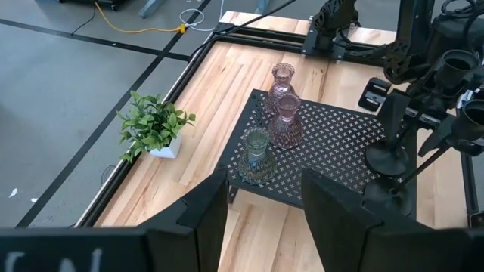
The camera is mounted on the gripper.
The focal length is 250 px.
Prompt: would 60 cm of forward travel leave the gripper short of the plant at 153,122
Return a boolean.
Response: False

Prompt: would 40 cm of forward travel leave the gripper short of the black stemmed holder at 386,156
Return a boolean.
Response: False

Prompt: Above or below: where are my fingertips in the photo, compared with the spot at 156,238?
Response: Above

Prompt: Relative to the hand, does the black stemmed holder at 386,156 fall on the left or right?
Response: Right

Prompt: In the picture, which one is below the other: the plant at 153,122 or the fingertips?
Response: The fingertips

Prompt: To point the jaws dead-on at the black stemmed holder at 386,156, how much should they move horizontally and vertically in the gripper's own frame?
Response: Right 22.9 cm and down 11.3 cm

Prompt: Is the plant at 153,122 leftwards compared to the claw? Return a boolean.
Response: True

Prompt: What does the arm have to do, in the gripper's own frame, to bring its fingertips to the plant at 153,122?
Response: Left 19.8 cm, down 8.5 cm and forward 38.9 cm

